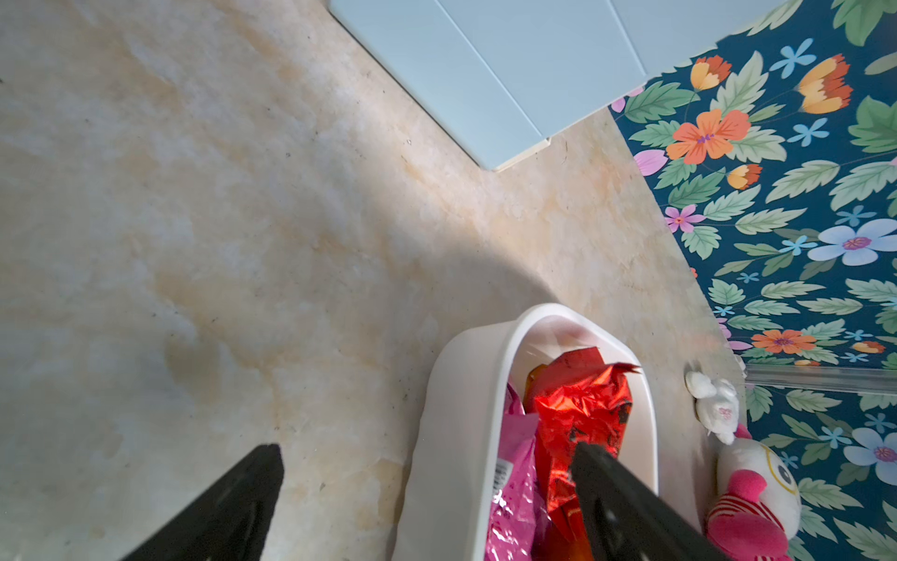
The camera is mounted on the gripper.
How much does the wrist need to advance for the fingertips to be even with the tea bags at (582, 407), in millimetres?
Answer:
47 millimetres.
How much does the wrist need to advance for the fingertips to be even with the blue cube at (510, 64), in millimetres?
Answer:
125 millimetres.
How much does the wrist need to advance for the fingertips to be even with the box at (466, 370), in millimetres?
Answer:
53 millimetres.
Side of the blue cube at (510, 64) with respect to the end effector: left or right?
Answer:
Right.
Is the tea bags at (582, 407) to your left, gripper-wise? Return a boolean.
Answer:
False
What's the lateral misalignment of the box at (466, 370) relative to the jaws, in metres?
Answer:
Right: 0.013 metres.
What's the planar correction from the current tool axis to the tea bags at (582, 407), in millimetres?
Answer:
Right: 70 millimetres, then down: 31 millimetres.
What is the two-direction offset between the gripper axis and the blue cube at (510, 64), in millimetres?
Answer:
Right: 37 millimetres, then up: 108 millimetres.
